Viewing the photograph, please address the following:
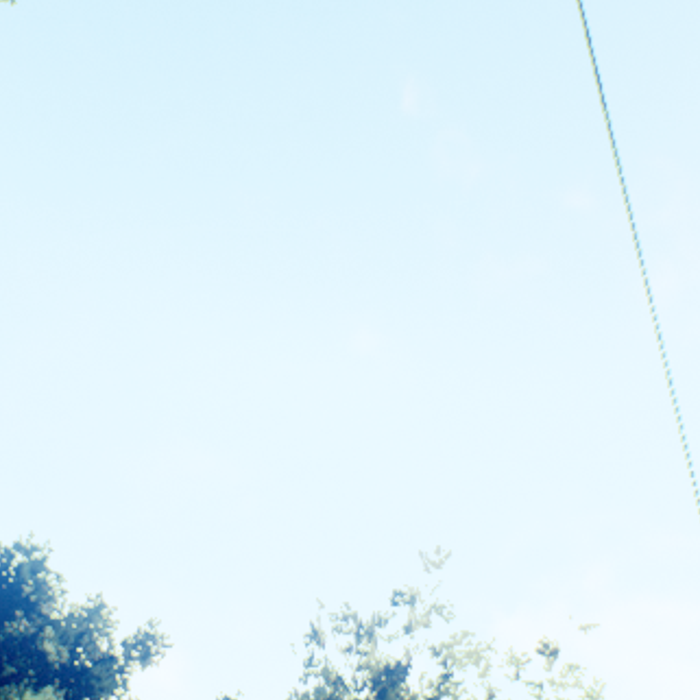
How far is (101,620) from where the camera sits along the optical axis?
63307mm

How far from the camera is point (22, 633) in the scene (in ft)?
171

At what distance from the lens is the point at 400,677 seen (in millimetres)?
34138

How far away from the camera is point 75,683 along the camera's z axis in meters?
52.7

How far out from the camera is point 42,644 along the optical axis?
5213 centimetres
